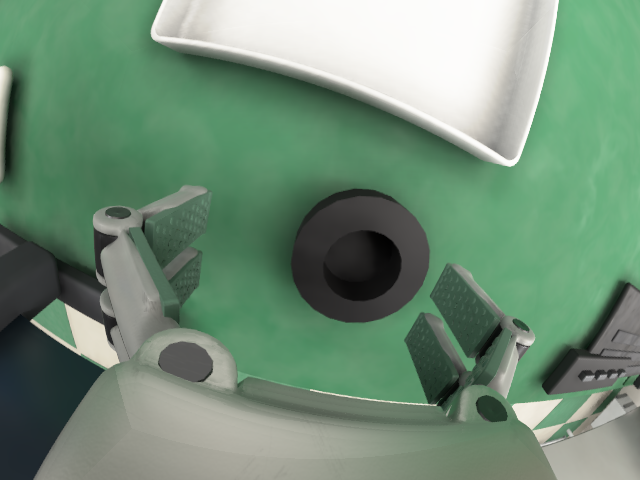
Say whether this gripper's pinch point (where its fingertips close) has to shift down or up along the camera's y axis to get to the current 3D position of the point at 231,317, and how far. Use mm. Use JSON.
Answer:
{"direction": "down", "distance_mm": 49}

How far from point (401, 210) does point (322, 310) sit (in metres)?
0.084

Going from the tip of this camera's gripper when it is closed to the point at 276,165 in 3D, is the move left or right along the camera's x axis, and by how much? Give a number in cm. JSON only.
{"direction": "left", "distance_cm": 2.8}

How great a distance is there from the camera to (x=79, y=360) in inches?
5.01

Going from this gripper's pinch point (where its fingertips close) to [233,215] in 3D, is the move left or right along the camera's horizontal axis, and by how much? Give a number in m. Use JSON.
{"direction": "left", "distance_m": 0.061}

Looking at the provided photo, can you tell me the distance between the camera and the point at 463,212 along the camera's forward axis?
18.7 cm

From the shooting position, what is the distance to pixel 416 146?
0.561ft

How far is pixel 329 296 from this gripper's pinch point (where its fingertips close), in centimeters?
5.5

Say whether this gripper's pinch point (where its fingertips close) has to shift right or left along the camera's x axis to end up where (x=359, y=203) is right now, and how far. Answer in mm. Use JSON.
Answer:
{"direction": "right", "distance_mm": 23}

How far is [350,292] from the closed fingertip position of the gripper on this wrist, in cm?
6.8

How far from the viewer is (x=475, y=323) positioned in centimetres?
9.1

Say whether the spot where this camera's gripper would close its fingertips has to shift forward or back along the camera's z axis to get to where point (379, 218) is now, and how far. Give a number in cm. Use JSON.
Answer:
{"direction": "forward", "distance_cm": 3.2}

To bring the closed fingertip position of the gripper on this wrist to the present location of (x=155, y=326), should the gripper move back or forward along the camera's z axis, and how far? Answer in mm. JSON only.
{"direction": "back", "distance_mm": 84}

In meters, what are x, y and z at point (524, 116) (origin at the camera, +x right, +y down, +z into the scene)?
(0.131, -0.079, 0.133)

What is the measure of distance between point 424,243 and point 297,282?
85 mm

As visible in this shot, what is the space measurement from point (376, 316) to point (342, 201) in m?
0.085

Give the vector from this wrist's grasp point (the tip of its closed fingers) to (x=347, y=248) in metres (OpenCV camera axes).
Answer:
(0.019, -0.011, 0.067)

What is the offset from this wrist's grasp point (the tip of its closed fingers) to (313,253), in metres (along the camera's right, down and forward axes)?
(-0.004, -0.009, 0.041)

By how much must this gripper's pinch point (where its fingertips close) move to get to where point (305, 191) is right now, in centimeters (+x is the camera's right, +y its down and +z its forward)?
(-1.0, -4.9, 5.5)

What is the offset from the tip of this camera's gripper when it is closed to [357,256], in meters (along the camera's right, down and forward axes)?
(0.027, -0.005, 0.069)
